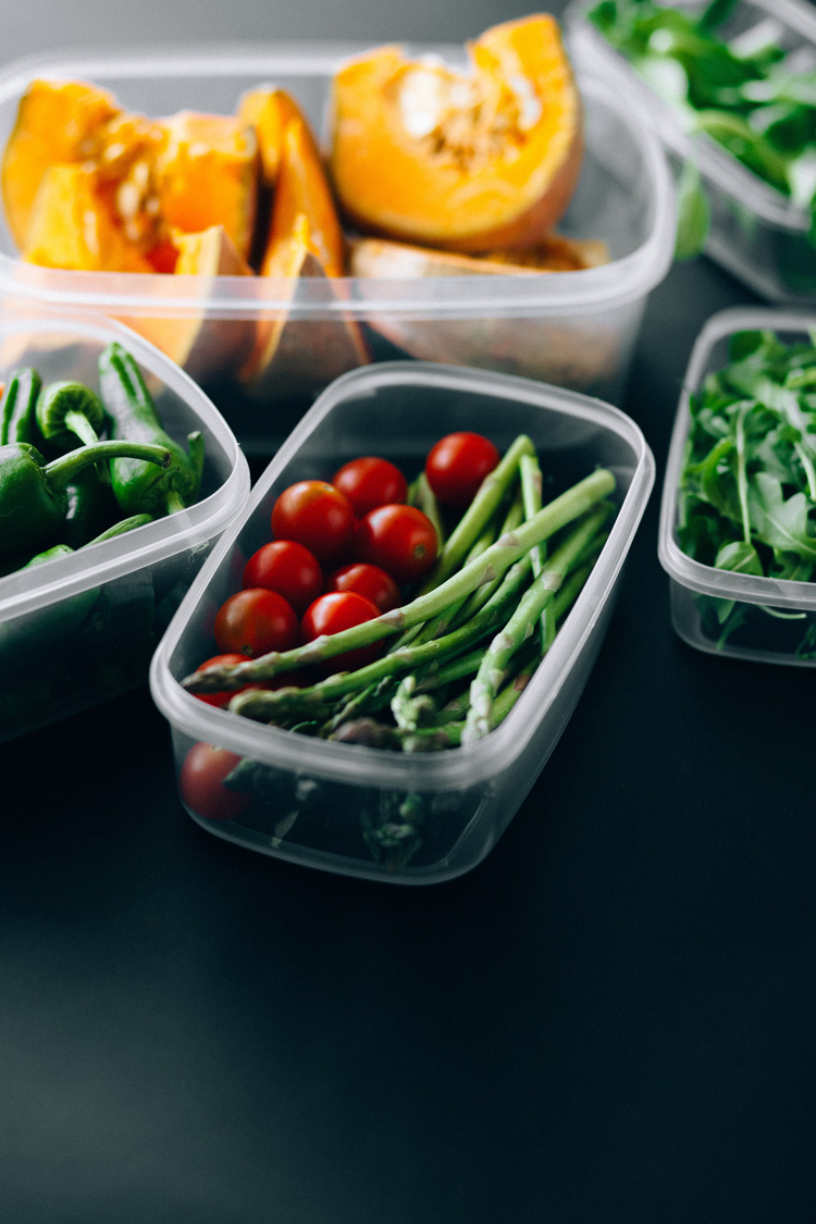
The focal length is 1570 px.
Can you see whether the pumpkin wedge at (295, 260) or the asparagus spear at (421, 604) is farther from the camera?

pumpkin wedge

Estimate how far from the lens the container with tomatoes and asparagus at (400, 619) is. [centimeters]

46.1

what's the real distance the container with tomatoes and asparagus at (400, 619) to the green pepper at (146, 430)
[centimeters]

10.6

Checking: how far is the green asparagus bundle from my camera right now in centimeters?

47.5

